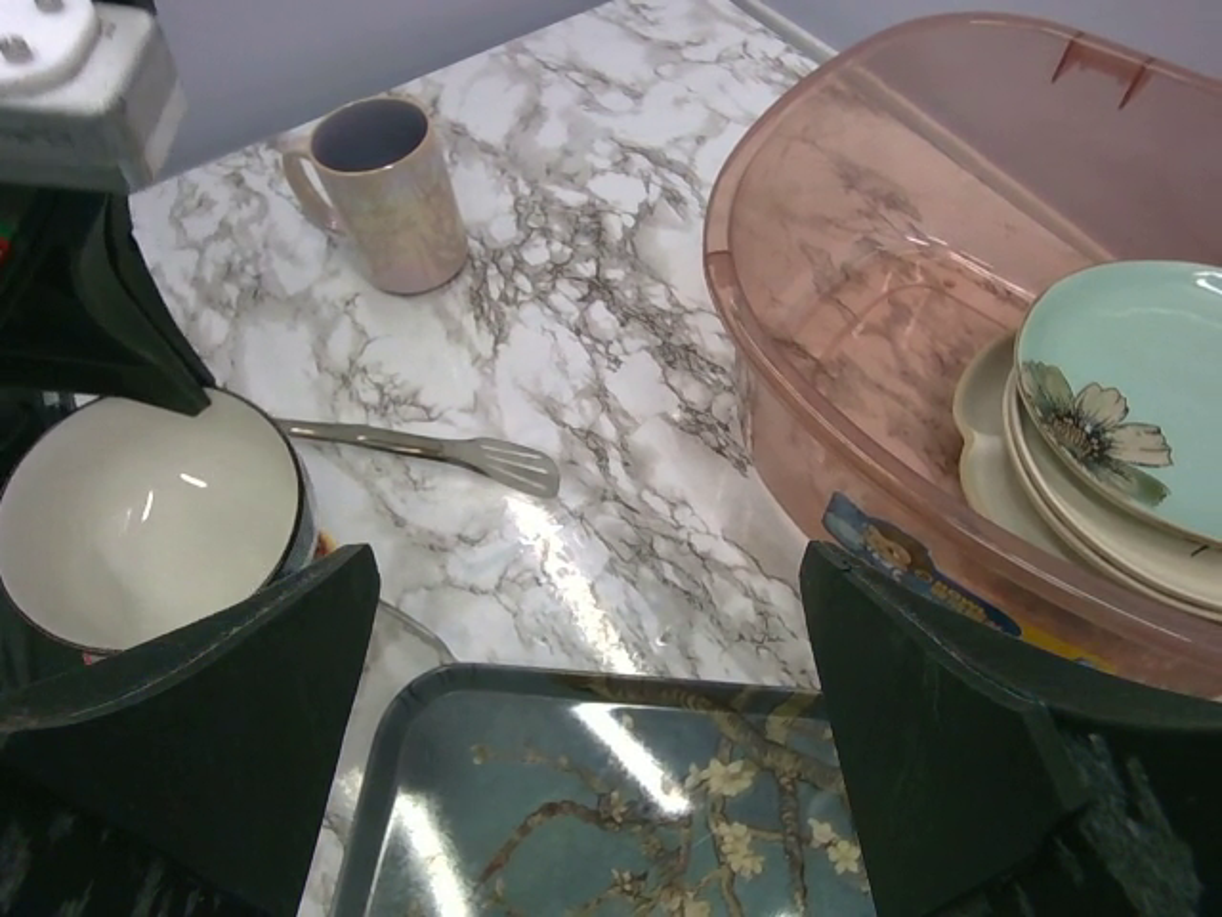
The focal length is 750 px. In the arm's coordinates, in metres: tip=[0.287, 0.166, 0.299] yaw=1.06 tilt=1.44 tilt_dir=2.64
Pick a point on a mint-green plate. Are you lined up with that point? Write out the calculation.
Mint-green plate: pixel (1117, 348)
Spot straight below the gripper: (633, 794)
Offset right in the picture ≈ 0.289 m
Offset up in the picture ≈ 0.221 m
Picture right, in the arm's axes = (cos(yaw), sin(yaw)) = (cos(1.06), sin(1.06)) = (0.489, 0.872)
Picture up, in the arm's axes = (-sin(yaw), cos(yaw)) = (-0.872, 0.489)
Move = offset right × picture right + offset up × picture up = 0.289 × (0.489, 0.872) + 0.221 × (-0.872, 0.489) = (-0.051, 0.360) m
New position = tip + move = (0.287, 0.166) + (-0.051, 0.360) = (0.236, 0.526) m
Length of the move = √((-0.051)² + 0.360²) = 0.364 m
Lined up (within 0.02 m)? 0.364 ≥ 0.02, so no
